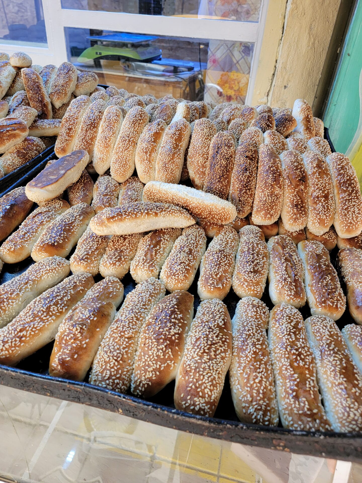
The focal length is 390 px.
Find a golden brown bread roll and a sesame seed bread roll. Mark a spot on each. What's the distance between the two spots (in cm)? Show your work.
Golden brown bread roll: at (295, 372), depth ~ 41.4 cm
Sesame seed bread roll: at (252, 365), depth ~ 42.0 cm
Offset in the image plane ~ 4.5 cm
Depth offset = 42.0 - 41.4 = 0.6 cm
Distance = sqrt(offset in the image plane**2 + depth offset**2) = sqrt(4.5**2 + 0.6**2) = 4.5 cm
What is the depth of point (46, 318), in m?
0.46
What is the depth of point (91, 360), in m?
0.44
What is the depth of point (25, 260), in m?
0.59
